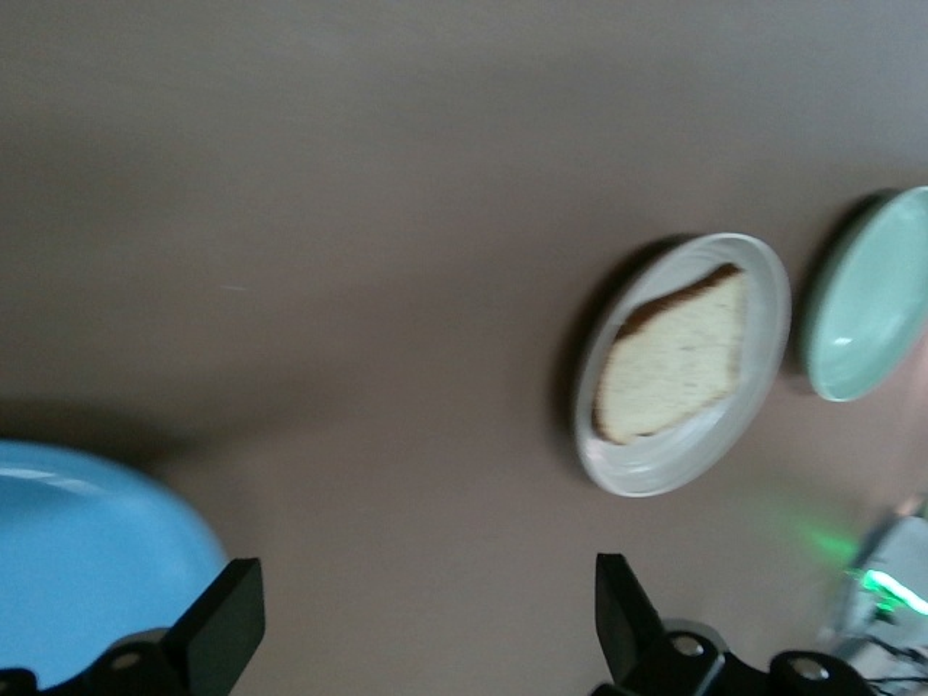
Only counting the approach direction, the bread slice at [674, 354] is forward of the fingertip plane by 9.7 in.
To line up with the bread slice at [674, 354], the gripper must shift right.
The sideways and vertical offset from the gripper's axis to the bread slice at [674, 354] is 6.3 in to the right and 1.6 in up.
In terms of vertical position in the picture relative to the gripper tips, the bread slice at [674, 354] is further up.
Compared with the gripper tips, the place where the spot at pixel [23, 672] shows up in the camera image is lower.
